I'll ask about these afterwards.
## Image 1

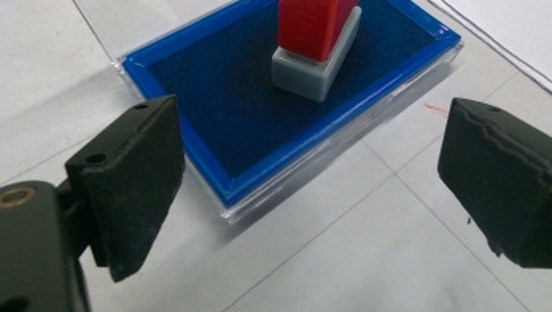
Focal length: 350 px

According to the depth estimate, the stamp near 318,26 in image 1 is 114 millimeters from the camera.
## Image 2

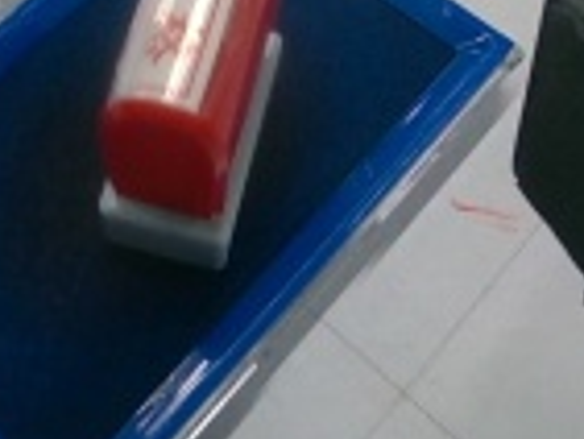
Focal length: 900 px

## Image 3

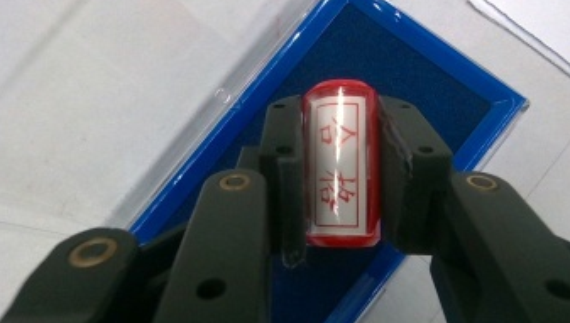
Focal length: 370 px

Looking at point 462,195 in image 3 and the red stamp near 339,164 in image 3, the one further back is the red stamp near 339,164 in image 3.
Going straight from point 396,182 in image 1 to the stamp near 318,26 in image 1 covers 71 millimeters.
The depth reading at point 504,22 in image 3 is 142 millimeters.
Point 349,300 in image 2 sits 185 millimeters from the camera.
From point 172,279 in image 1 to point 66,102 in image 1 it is 96 millimeters.
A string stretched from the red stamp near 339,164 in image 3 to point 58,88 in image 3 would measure 135 millimeters.
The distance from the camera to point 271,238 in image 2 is 172 millimeters.
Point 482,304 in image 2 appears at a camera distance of 188 millimeters.
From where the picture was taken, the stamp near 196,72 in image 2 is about 129 millimeters away.
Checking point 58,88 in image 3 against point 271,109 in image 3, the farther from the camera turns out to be point 58,88 in image 3.
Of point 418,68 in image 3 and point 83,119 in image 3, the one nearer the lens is point 418,68 in image 3.
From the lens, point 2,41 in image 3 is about 173 millimeters away.
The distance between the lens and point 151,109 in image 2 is 127 millimeters.
